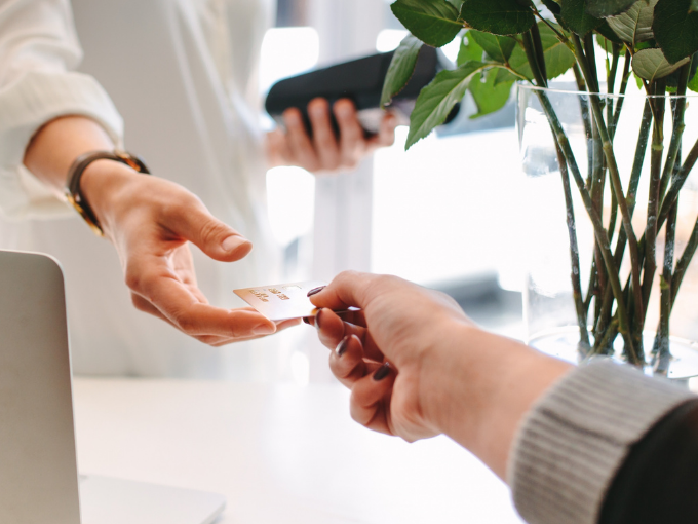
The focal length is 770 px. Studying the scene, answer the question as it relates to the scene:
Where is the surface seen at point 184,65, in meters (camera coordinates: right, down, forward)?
(-0.24, -0.29, 1.13)

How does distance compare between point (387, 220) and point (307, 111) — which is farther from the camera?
point (387, 220)

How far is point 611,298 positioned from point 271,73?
1678mm

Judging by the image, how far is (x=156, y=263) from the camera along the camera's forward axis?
2.24 ft

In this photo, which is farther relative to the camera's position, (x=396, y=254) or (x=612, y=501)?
(x=396, y=254)

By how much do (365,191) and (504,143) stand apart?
380mm

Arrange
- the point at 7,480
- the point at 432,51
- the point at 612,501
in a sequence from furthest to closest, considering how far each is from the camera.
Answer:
the point at 432,51 > the point at 7,480 > the point at 612,501

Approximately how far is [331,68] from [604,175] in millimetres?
765

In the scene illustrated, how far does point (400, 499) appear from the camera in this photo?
703 mm

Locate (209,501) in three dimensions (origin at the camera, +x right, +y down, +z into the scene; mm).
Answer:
(-119, 203, 650)

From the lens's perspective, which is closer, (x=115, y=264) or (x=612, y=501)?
(x=612, y=501)

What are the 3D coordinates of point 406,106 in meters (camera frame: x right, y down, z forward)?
(0.08, -0.23, 1.15)

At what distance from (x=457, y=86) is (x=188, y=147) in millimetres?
691

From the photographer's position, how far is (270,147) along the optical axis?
1308 mm

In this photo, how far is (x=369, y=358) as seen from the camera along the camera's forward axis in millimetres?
605

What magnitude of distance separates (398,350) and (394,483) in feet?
0.90

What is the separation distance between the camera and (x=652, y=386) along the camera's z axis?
14.6 inches

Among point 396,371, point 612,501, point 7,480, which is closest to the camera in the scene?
point 612,501

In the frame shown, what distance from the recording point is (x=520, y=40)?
542 mm

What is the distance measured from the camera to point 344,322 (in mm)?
603

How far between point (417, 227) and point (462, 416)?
70.0 inches

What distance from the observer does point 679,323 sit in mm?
532

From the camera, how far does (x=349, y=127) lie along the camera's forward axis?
1234mm
